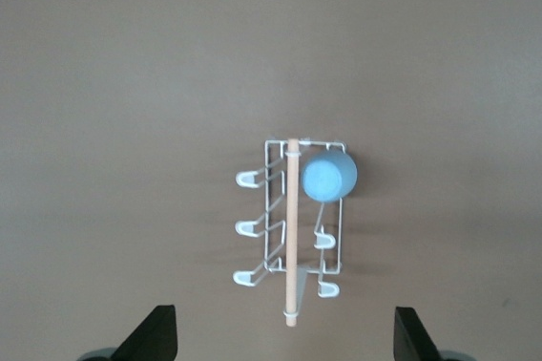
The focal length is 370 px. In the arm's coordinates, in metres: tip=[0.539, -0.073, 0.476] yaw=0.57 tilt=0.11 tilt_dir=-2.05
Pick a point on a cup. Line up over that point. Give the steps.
Cup: pixel (328, 175)
Where the gripper would land: (328, 186)
Error right in the image ≈ 0.008 m
Error up in the image ≈ 0.036 m
Image right, in the arm's axes = (cos(yaw), sin(yaw)) = (cos(0.57), sin(0.57)) = (0.842, 0.540)
Image up, in the arm's axes = (-sin(yaw), cos(yaw)) = (-0.540, 0.842)
Move = error right × image right + error up × image up = 0.008 × (0.842, 0.540) + 0.036 × (-0.540, 0.842) = (-0.013, 0.035) m
New position = tip + move = (0.539, -0.073) + (-0.013, 0.035) = (0.526, -0.038) m
Distance to move = √((-0.013)² + 0.035²) = 0.037 m
Lined up before the move (within 0.02 m)? 0.037 ≥ 0.02, so no
